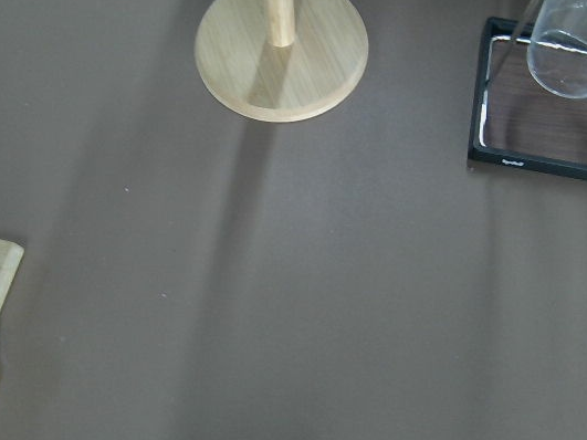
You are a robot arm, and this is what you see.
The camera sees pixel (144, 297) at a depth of 0.373 m.
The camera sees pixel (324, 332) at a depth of 0.360 m.
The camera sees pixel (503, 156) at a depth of 0.393 m.
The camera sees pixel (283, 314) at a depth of 0.366 m.
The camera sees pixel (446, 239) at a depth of 0.382 m.
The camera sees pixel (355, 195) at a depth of 0.396 m.
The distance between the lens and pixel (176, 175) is 0.407 m.
